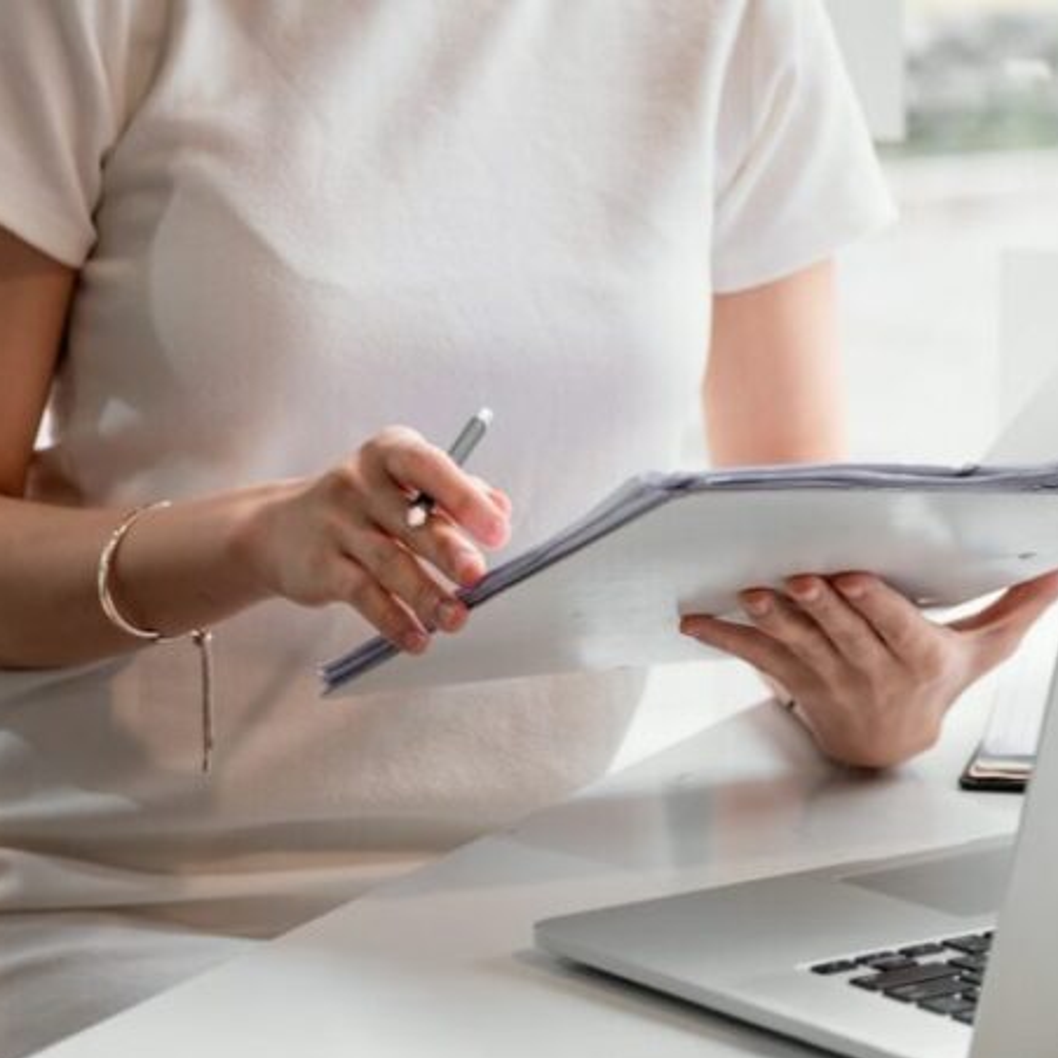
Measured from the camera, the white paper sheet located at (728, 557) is 1.8 meters away.
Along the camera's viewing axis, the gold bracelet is 2.0 meters out.
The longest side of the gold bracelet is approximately 0.1 meters.
